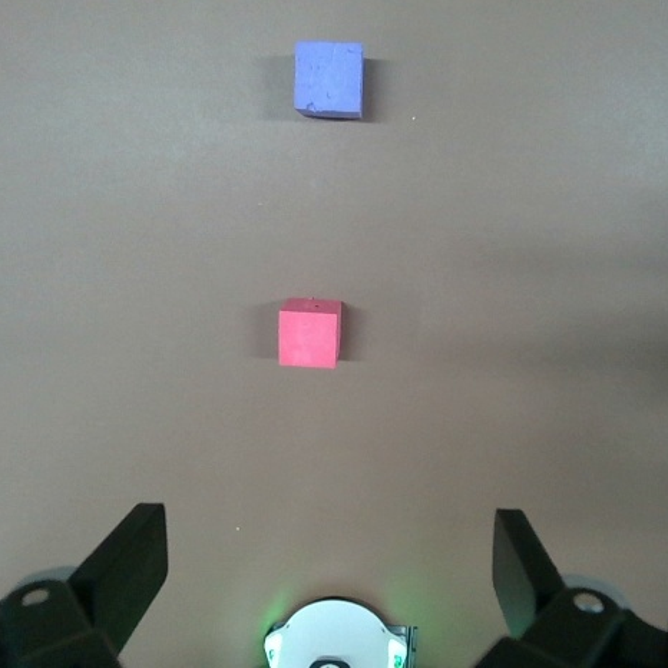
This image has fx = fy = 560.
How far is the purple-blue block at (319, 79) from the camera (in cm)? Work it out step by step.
Real size ≈ 6.0 cm
Opposite edges: (296, 79), (362, 81)
Size in the image = √((362 - 296)² + (81 - 79)²) = 66 px
Depth = focal length · real size / size in the image = 560 · 6.0 / 66 = 50.9 cm
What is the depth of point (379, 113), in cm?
56.9
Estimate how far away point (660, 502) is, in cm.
68.0
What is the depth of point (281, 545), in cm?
71.0
